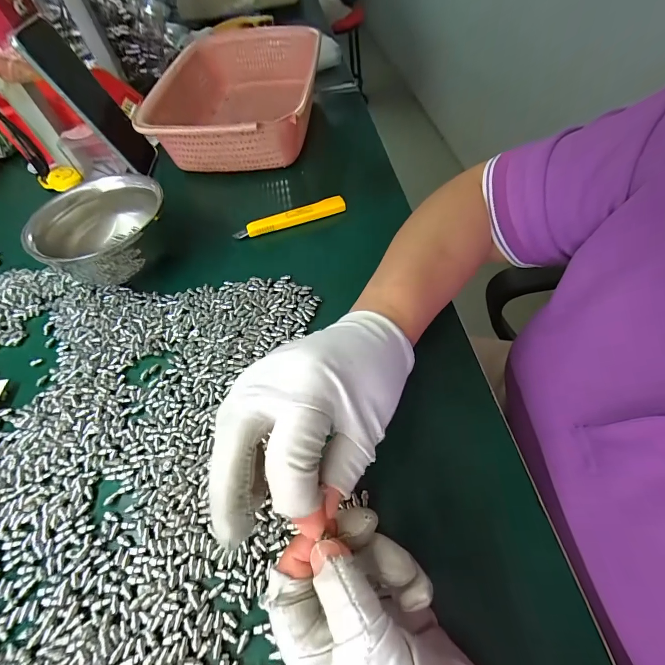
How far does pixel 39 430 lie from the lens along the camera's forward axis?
258mm

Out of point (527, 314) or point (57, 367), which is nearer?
point (57, 367)

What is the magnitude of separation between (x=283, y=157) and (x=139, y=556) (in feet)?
1.408

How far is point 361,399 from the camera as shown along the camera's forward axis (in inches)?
6.53

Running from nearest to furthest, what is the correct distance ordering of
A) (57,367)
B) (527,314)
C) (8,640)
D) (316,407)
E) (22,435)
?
(316,407) → (8,640) → (22,435) → (57,367) → (527,314)

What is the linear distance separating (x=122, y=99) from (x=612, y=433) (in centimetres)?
72.8

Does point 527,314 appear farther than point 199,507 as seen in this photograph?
Yes

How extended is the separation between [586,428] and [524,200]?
0.582 ft

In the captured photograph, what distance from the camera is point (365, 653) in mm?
121

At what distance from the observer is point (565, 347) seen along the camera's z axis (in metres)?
0.241

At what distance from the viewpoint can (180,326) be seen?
301 millimetres

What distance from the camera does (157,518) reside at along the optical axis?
215 mm

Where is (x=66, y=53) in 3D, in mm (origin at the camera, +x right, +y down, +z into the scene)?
(-298, -313, 368)

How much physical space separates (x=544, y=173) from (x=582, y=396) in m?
0.170

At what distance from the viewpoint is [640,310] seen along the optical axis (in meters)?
0.205

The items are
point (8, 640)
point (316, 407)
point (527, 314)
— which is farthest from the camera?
point (527, 314)

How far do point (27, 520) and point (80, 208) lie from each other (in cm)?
27.5

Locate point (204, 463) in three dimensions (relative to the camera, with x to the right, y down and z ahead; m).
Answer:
(-0.091, 0.093, 0.232)

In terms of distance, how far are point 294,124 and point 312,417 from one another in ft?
1.237

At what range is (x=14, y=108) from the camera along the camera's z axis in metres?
0.407

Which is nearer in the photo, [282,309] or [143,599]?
[143,599]

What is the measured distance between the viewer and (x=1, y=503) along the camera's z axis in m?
0.229

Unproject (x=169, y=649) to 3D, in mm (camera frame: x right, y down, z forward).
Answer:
(-88, 172, 178)
